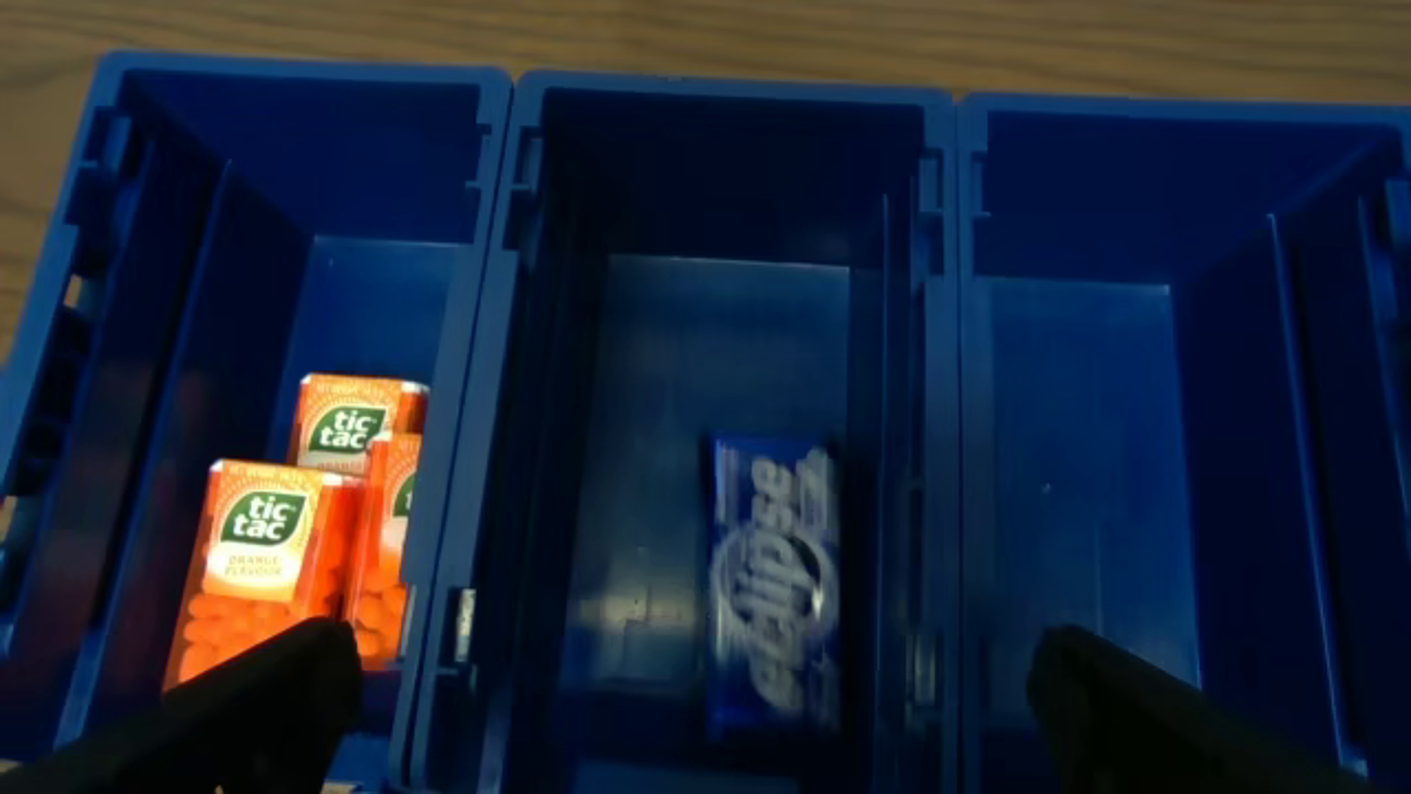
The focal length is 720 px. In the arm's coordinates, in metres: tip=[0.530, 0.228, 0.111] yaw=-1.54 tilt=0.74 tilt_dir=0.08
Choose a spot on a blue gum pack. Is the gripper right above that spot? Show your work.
Blue gum pack: at (768, 578)
Where the gripper would land: (717, 608)
Offset right in the picture ~ 0.013 m
Offset up in the picture ~ 0.008 m
Picture right, in the arm's axes = (cos(yaw), sin(yaw)) = (cos(-1.54), sin(-1.54)) = (0.031, -1.000)
Picture up, in the arm's axes = (-sin(yaw), cos(yaw)) = (1.000, 0.031)
Move = offset right * picture right + offset up * picture up = 0.013 * (0.031, -1.000) + 0.008 * (1.000, 0.031) = (0.008, -0.013) m
New position = tip + move = (0.530, 0.228) + (0.008, -0.013) = (0.538, 0.215) m
Distance to move = sqrt(0.008**2 + (-0.013)**2) = 0.015 m
Lined up (within 0.02 m)? 0.015 < 0.02, so yes
